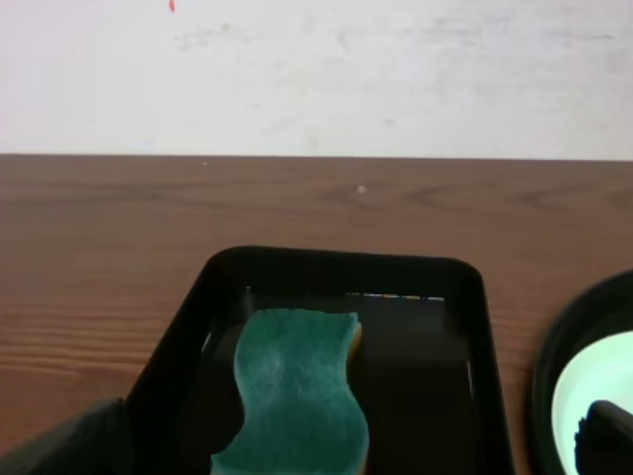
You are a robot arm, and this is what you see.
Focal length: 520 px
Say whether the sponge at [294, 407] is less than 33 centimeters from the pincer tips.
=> yep
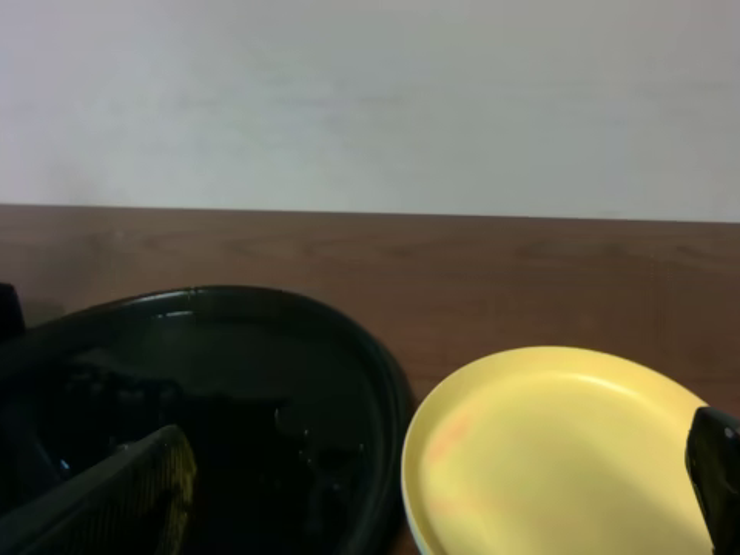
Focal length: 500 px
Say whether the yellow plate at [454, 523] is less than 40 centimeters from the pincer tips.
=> yep
